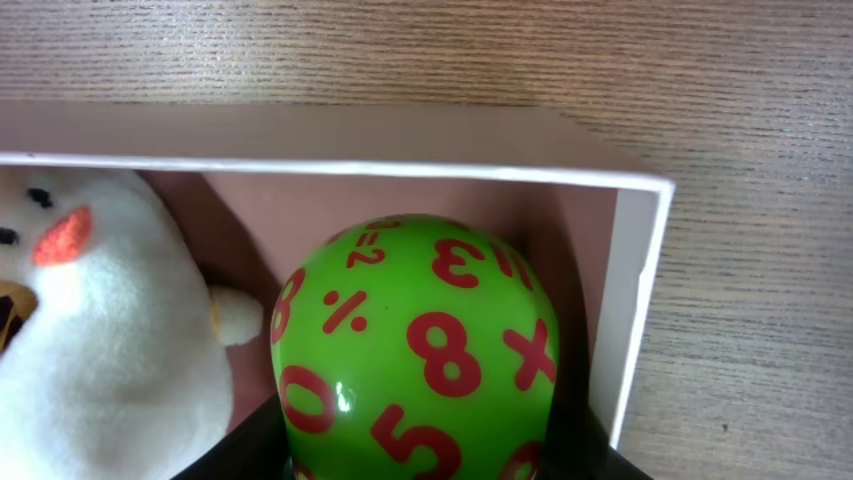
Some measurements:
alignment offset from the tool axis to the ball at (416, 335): 1mm to the left, 29mm up
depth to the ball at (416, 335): 67mm
